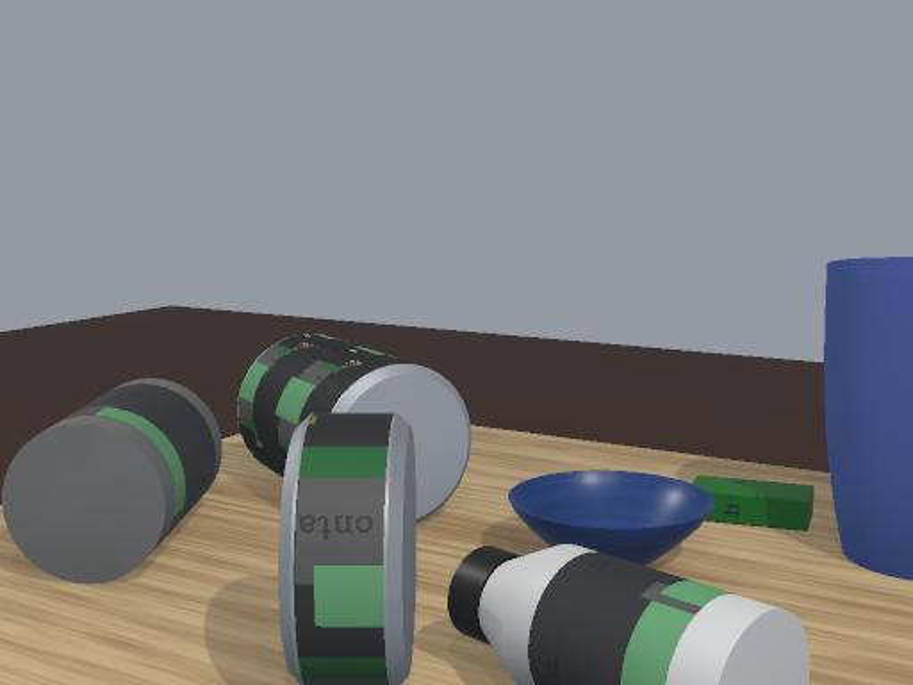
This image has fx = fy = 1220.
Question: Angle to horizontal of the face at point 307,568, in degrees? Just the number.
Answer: 77

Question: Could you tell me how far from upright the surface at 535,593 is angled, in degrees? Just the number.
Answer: 41

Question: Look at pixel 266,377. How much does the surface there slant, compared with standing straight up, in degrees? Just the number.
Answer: 35

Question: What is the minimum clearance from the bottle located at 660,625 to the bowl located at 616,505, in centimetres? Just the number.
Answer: 5.8

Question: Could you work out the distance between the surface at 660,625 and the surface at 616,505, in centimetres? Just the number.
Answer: 20.4

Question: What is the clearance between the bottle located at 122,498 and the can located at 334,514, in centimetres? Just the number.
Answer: 7.7

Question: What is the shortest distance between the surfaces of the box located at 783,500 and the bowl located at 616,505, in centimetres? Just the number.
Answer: 2.7

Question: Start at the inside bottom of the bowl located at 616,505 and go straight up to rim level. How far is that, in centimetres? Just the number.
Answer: 2.3

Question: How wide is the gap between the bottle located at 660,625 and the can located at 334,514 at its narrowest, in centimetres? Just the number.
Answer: 1.1

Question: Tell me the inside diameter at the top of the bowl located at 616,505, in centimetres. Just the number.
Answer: 8.2

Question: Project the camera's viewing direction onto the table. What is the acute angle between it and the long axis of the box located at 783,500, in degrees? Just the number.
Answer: 70

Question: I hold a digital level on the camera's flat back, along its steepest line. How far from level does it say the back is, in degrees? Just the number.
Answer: 81

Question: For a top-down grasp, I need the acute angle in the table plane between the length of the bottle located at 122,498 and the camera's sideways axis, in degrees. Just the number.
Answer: 87

